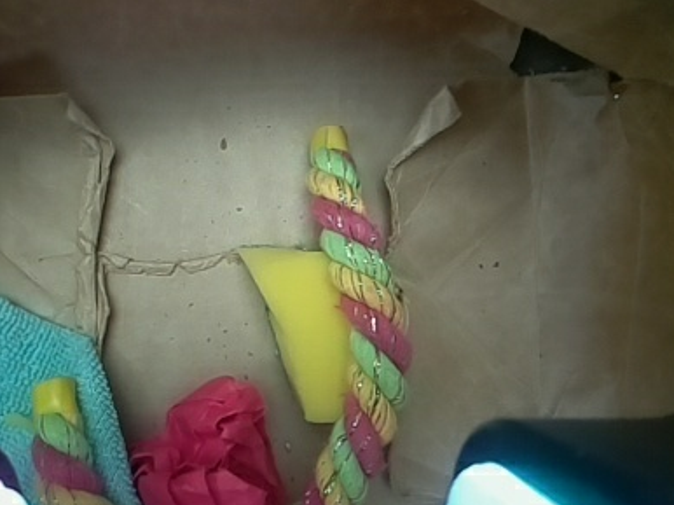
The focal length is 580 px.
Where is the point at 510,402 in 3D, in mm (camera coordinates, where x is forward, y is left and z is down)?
(205, -59, 51)

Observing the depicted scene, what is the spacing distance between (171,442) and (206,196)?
0.268ft

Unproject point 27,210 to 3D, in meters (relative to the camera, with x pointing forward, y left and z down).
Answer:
(0.178, 0.102, -0.015)

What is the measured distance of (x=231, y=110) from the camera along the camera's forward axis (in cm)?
19.4

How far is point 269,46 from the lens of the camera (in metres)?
0.191

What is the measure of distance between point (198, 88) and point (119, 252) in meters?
0.062

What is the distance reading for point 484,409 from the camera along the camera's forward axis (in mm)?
204

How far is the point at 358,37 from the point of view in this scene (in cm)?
19.7

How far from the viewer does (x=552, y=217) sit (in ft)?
0.691

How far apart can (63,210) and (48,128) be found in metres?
0.029

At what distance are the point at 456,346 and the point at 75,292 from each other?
0.428 ft

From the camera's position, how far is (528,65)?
210mm

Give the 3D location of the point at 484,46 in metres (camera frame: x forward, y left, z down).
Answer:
(0.209, -0.051, -0.070)

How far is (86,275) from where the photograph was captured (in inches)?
7.17

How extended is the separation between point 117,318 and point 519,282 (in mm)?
138

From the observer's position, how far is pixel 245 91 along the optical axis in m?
0.194

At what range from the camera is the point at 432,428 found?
7.92 inches

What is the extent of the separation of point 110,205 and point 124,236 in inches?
0.46
